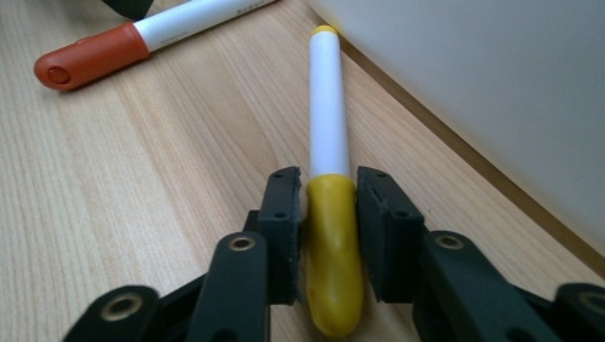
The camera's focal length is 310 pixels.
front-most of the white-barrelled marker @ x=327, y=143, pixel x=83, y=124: The white-barrelled marker @ x=327, y=143.
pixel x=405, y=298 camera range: 8 centimetres.
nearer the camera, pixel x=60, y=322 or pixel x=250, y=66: Pixel x=60, y=322.
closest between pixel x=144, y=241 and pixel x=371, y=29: Pixel x=144, y=241.
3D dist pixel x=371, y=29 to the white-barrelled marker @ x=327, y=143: 6 centimetres.
